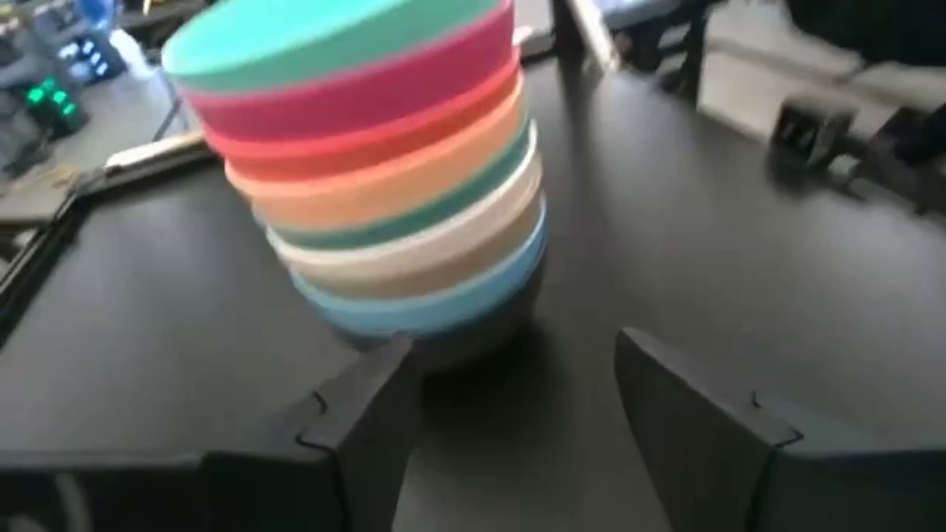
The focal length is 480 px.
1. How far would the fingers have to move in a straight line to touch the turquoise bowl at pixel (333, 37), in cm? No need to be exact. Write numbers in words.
eleven centimetres
